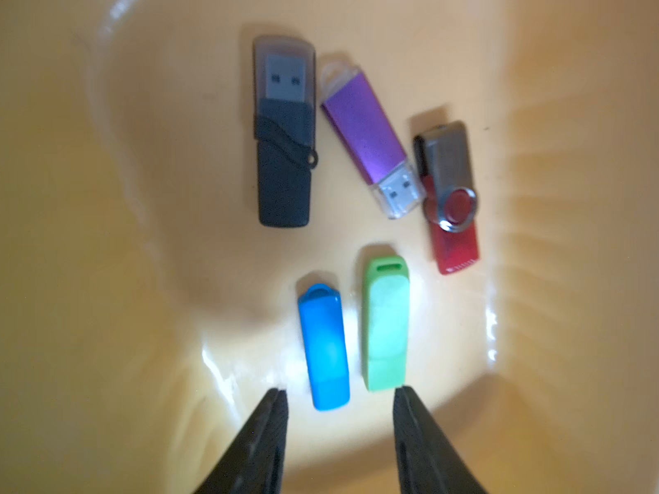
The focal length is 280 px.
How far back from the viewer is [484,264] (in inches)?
4.77

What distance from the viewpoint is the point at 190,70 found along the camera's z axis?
8.5 cm

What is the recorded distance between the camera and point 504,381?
141 millimetres

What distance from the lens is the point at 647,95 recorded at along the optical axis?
6.8cm

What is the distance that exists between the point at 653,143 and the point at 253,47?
0.11 m

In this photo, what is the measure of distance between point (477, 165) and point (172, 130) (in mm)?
109

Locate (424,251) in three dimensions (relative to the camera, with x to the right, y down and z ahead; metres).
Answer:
(0.040, 0.002, 0.114)

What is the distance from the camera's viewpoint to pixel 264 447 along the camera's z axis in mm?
73

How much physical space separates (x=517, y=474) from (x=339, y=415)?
92 mm

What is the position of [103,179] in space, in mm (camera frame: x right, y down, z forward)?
(-67, -19, 87)

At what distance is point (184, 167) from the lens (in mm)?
93

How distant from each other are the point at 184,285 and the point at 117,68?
65mm

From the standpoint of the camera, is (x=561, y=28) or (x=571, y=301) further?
(x=571, y=301)

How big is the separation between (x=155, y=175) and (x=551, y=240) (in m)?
0.14

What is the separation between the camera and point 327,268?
4.33 inches

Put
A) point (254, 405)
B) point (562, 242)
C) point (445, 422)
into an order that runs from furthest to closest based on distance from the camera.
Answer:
1. point (445, 422)
2. point (254, 405)
3. point (562, 242)

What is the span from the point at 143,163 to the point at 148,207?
0.01 m

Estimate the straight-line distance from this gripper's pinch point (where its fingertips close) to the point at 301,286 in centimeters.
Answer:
4.1

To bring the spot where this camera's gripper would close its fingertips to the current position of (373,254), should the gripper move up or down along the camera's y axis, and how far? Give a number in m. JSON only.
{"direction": "up", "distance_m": 0.047}

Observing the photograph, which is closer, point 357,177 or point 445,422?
point 357,177

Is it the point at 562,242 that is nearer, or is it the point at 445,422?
the point at 562,242

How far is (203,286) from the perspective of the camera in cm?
10.5

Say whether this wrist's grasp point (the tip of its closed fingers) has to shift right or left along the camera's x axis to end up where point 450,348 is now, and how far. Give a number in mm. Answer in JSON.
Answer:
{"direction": "right", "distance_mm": 54}

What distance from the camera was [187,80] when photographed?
8.6cm

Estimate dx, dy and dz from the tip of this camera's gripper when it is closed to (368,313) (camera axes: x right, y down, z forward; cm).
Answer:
(1.0, -2.5, 1.5)

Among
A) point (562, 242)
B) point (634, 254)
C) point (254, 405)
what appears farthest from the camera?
point (254, 405)

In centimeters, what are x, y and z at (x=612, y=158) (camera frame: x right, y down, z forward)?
(8.5, -2.5, 7.8)
